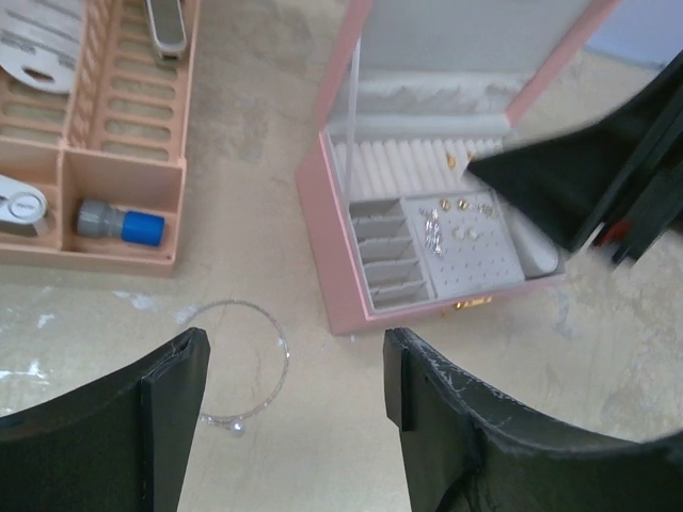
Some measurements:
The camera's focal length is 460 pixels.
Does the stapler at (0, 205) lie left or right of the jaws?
My answer: left.

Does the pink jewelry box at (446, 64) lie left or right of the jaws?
My answer: right.

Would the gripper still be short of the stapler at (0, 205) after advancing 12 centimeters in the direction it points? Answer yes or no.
Yes.

